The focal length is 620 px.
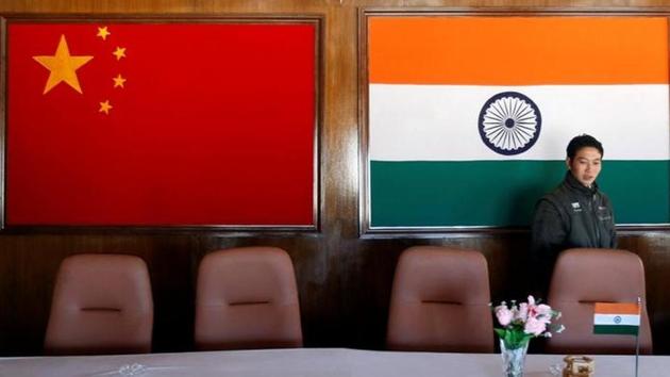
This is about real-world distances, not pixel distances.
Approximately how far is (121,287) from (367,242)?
1.47 m

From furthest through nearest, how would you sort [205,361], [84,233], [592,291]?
[84,233] > [592,291] > [205,361]

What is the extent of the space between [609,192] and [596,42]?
34.0 inches

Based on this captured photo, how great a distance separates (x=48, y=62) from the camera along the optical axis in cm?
354

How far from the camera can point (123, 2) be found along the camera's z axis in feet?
11.6

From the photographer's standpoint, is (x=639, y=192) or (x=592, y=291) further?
(x=639, y=192)

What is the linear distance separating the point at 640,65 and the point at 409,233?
5.37 ft

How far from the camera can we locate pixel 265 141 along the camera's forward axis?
3525mm

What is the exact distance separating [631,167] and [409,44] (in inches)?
57.4

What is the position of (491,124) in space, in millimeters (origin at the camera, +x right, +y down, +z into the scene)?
(894, -367, 3549)

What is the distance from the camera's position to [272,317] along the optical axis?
2.57 meters

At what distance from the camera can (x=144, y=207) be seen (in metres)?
3.53

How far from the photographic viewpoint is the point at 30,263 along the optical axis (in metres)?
3.53

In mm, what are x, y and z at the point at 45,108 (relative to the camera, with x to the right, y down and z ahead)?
(-1645, -456, 3535)

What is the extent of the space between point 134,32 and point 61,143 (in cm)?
75

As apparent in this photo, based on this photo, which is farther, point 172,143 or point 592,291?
point 172,143

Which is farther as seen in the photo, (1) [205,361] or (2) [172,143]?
(2) [172,143]

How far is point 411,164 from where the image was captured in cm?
355

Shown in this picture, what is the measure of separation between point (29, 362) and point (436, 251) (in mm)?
1585

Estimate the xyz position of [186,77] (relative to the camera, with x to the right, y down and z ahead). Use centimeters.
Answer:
(-84, -63, 353)

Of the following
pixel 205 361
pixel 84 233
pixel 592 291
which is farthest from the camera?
pixel 84 233

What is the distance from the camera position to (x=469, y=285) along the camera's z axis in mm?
2555

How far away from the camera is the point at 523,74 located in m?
3.55
